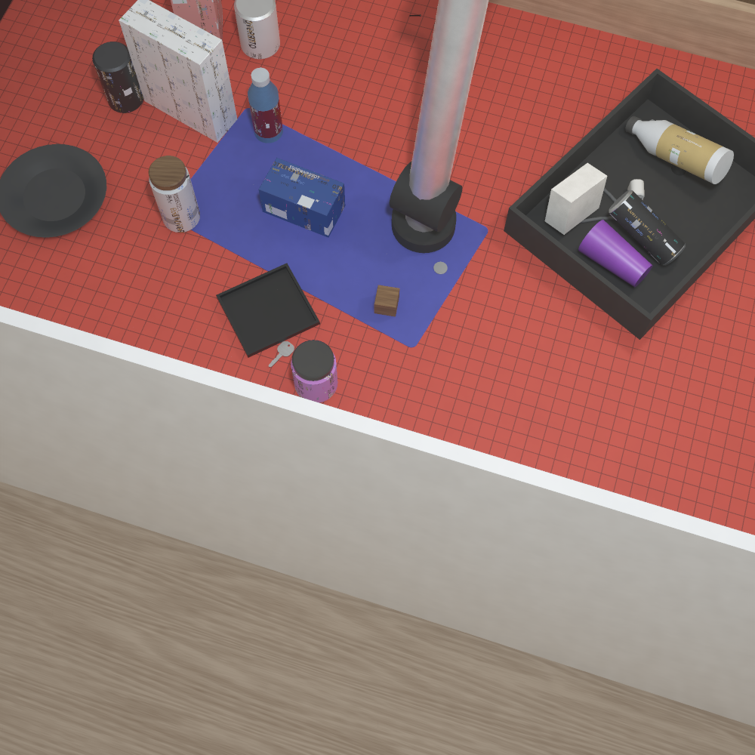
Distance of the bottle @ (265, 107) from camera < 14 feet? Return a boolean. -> true
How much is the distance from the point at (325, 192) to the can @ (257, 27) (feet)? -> 1.2
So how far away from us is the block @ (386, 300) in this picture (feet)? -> 5.7
